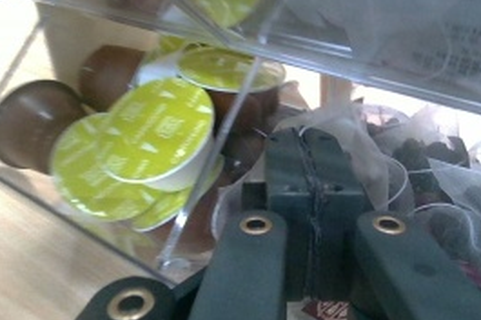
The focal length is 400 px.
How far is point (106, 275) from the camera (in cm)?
22.4
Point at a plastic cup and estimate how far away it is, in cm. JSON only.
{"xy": [33, 115], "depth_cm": 19.8}
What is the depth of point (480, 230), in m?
0.130
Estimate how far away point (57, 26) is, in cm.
21.0
